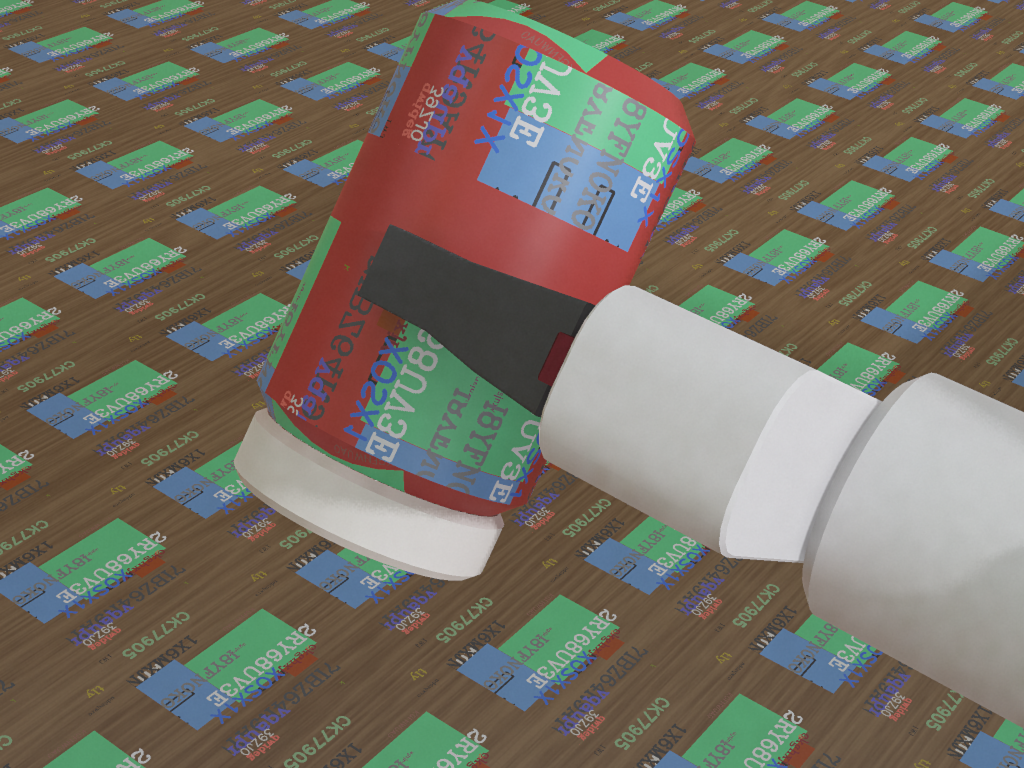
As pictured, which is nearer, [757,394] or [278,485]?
[757,394]

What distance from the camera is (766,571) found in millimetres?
1423

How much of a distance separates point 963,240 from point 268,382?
1.76m

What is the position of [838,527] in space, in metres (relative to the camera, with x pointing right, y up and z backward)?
(0.056, -0.025, -0.270)

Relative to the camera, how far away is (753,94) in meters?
2.30

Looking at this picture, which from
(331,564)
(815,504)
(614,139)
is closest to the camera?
(815,504)

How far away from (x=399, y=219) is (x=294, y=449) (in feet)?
0.17

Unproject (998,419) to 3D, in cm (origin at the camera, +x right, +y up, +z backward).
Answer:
(8.4, -0.6, -27.2)

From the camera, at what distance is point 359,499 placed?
1.022 feet

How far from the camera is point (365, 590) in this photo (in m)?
1.37

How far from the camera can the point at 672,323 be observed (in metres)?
0.25

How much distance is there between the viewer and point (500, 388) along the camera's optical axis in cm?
26.9

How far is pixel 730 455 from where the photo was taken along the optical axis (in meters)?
0.23

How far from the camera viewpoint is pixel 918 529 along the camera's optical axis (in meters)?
0.26

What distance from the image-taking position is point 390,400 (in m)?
0.31

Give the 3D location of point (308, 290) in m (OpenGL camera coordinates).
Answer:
(-0.042, 0.019, -0.322)

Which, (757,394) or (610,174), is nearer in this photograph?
(757,394)

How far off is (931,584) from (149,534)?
122.3 centimetres

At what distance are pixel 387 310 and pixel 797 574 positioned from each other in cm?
117.5

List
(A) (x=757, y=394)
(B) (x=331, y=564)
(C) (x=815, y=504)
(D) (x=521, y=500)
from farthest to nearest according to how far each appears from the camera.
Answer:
(B) (x=331, y=564) → (D) (x=521, y=500) → (C) (x=815, y=504) → (A) (x=757, y=394)

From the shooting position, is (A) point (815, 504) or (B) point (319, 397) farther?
(B) point (319, 397)

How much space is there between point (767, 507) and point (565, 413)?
0.04 meters

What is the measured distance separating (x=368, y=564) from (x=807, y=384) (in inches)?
46.58
